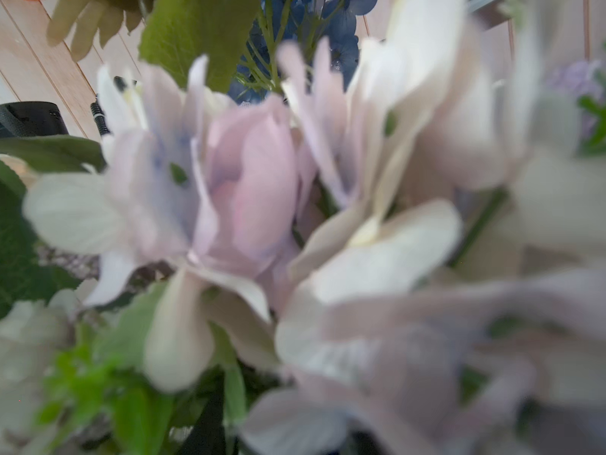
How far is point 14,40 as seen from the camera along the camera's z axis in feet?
1.563

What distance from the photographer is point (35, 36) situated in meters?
0.492

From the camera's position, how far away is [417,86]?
0.185ft

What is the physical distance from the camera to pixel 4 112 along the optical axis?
208 millimetres

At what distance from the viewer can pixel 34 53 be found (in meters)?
0.496

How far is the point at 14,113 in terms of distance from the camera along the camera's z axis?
21.2 centimetres

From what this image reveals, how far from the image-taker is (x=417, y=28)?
0.189 ft

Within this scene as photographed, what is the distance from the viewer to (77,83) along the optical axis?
21.35 inches

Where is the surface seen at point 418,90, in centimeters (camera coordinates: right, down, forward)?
(2.4, -2.8, 5.6)

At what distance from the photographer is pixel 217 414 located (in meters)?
0.069

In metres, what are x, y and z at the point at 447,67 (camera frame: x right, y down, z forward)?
(0.029, -0.031, 0.054)

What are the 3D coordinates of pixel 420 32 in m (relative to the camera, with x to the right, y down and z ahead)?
(0.025, -0.040, 0.057)
